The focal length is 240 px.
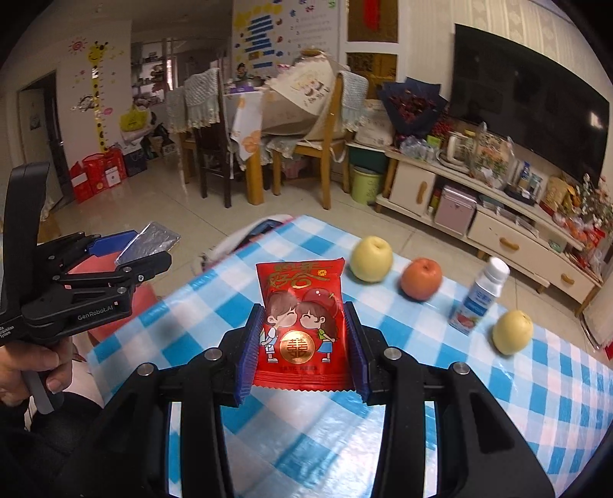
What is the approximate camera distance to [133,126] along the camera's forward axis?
2142 millimetres

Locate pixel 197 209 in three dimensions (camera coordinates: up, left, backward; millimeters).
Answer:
(290, 758, -1549)

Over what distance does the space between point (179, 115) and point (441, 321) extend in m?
1.950

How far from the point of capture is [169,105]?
1437 mm

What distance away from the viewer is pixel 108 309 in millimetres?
107

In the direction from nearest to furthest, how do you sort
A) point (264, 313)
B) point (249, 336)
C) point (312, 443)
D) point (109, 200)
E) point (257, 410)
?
point (249, 336) → point (264, 313) → point (312, 443) → point (257, 410) → point (109, 200)

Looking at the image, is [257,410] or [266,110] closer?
[257,410]

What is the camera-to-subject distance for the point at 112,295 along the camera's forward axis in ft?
0.352

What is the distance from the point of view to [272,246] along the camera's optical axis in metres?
0.492

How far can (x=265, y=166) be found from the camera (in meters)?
1.645

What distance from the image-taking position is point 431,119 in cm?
109.1

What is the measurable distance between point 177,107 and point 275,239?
5.365ft

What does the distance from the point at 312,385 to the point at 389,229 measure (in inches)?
56.11

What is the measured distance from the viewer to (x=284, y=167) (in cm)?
170.5

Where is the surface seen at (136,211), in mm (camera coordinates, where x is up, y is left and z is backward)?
(319, 1376, -1573)

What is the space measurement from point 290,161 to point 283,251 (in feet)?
4.643

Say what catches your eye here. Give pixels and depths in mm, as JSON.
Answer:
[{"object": "red snack packet", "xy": [301, 326], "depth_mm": 104}, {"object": "blue-and-white checked table", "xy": [345, 429], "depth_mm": 217}, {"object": "TV cabinet", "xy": [498, 215], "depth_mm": 975}, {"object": "dining chairs", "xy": [215, 130], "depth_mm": 1256}, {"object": "yellow apple", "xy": [372, 259], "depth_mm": 380}, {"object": "pale green bin", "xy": [366, 186], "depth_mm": 1539}]

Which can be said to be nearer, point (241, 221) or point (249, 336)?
point (249, 336)
